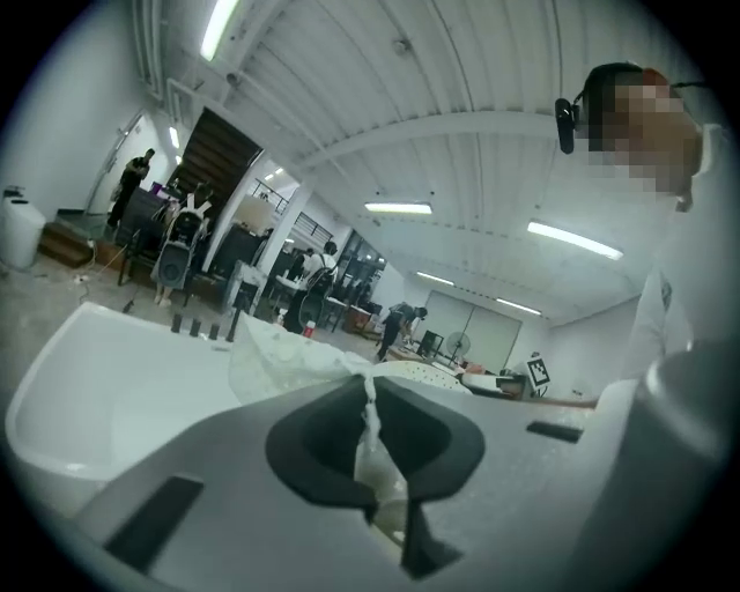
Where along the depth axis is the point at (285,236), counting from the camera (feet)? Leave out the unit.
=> 9.5
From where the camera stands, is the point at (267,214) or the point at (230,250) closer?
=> point at (230,250)
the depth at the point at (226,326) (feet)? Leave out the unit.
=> 6.5
